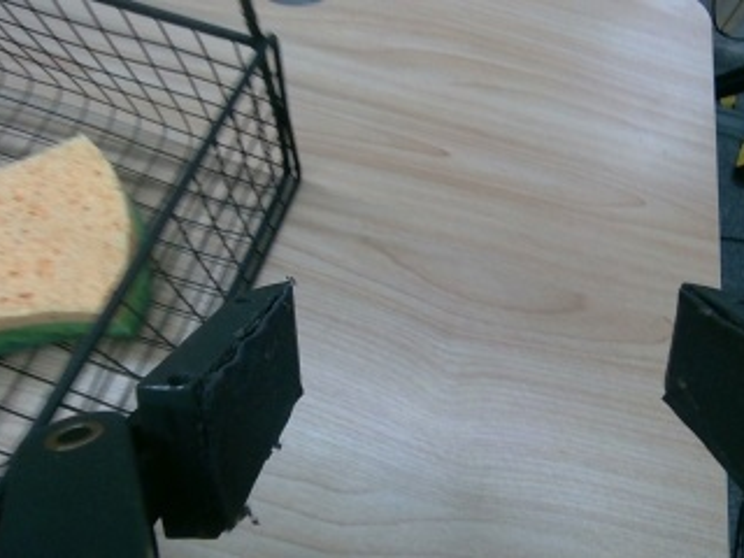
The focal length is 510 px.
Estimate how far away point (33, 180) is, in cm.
17.9
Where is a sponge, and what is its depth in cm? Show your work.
Pixel: (31, 245)
Edges: (6, 166), (57, 340)
Size in pixels = √((57 − 6)² + (340 − 166)²) = 181 px
Physical size ≈ 6.5 cm
Depth = focal length × physical size ÷ size in pixels = 510 × 6.5 ÷ 181 = 18.3 cm
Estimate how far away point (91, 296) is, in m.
0.16
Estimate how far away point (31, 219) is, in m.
0.17
